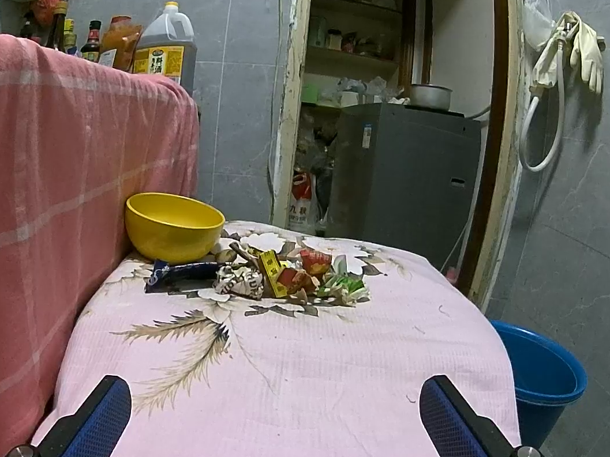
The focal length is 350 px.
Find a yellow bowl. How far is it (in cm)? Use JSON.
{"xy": [168, 227], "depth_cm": 40.4}
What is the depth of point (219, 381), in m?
0.26
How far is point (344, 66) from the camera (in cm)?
190.9
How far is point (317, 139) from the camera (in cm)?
172.3
